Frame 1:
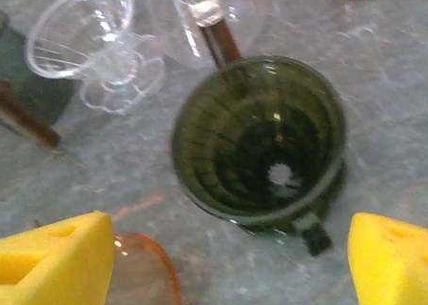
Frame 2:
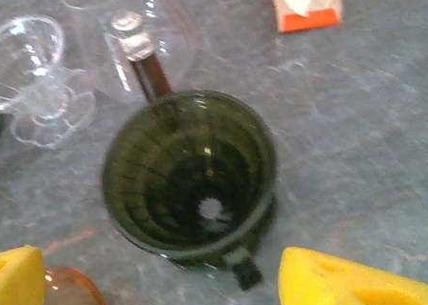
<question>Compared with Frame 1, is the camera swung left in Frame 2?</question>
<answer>no</answer>
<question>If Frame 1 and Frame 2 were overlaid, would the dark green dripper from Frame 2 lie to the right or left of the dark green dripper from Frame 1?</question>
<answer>left</answer>
